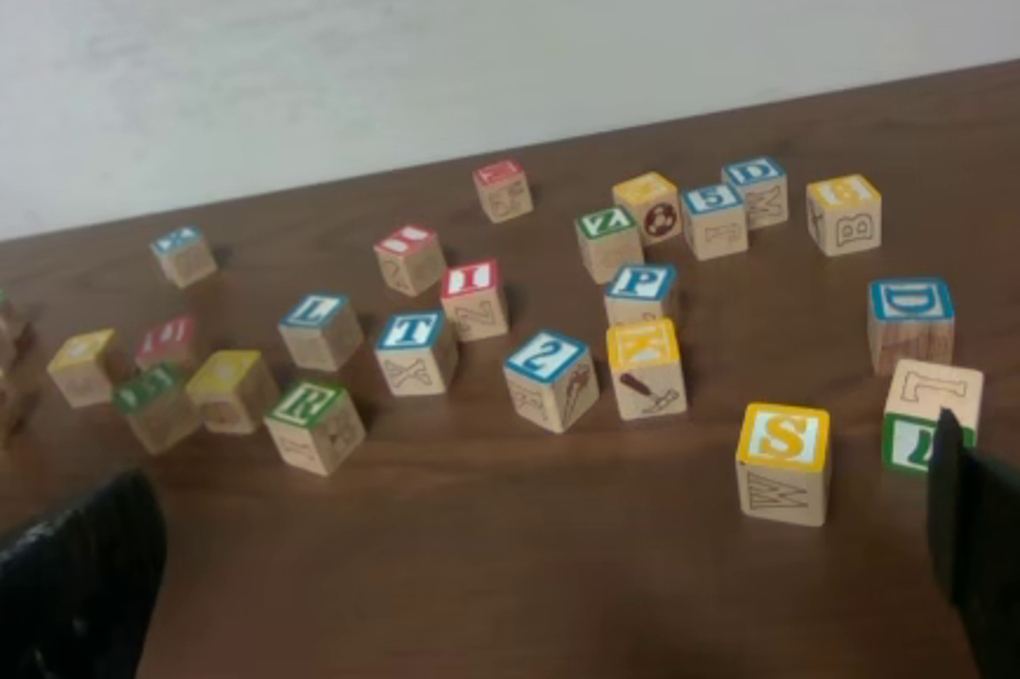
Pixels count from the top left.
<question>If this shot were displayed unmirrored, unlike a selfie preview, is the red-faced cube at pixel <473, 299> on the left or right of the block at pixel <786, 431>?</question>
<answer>left</answer>
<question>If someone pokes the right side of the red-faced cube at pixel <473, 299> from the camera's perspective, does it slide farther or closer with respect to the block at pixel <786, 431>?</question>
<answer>farther</answer>
